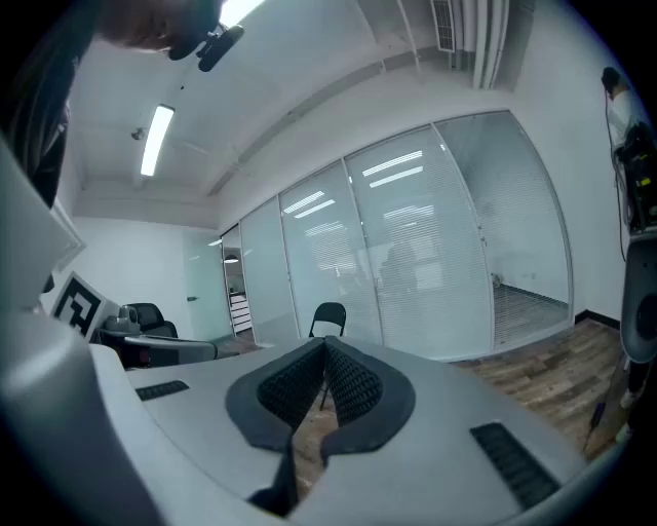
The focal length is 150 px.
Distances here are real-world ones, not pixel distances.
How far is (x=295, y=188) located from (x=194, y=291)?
9.131 feet

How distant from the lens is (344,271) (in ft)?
5.663

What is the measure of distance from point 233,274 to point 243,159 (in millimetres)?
2546

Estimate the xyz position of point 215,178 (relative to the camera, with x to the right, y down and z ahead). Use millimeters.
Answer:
(-2516, -1878, 2834)

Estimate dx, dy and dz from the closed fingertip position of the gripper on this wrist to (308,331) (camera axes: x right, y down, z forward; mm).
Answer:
(-232, 895, 1879)

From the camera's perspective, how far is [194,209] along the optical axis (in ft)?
9.429

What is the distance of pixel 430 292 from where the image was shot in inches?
50.38

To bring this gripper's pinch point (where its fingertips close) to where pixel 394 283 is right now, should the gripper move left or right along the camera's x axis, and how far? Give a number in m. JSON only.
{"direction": "right", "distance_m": 0.685}

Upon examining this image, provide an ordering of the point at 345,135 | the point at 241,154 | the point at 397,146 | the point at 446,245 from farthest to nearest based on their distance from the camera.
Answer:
the point at 241,154, the point at 345,135, the point at 397,146, the point at 446,245

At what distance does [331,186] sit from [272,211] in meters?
1.057

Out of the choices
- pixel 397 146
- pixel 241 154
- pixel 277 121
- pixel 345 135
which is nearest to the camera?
pixel 397 146

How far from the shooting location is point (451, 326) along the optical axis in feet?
3.810

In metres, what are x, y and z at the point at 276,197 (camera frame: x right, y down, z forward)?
(-0.780, -0.998, 2.290)

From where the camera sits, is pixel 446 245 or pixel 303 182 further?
pixel 303 182

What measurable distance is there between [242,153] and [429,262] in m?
3.507

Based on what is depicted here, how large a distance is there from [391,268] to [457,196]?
94.7cm

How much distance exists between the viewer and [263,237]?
2.442m

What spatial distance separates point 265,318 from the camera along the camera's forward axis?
244.4 cm

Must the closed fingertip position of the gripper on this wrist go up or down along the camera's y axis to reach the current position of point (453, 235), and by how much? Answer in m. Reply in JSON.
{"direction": "up", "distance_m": 0.283}

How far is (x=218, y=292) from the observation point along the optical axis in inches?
118.52

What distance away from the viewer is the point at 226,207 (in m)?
3.178

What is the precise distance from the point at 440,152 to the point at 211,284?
4.343 m

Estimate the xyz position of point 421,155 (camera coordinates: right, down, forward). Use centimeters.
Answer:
(98.5, -109.2, 127.8)

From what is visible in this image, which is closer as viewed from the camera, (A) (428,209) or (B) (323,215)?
(A) (428,209)

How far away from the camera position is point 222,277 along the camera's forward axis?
3.171m

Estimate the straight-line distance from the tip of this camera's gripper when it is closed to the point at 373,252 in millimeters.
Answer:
1547

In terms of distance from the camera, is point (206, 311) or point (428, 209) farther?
point (206, 311)
